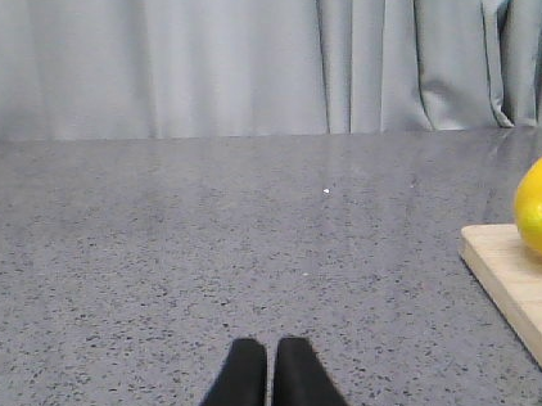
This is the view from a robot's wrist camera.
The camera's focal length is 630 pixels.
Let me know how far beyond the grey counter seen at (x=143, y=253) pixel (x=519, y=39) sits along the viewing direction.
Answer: 24.8 cm.
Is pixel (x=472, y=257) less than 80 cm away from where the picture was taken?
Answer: Yes.
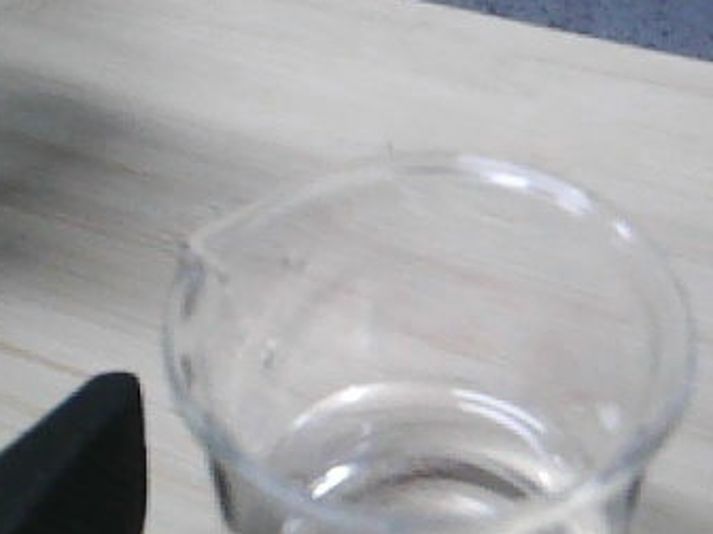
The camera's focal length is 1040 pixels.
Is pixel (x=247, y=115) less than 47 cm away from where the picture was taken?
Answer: Yes.
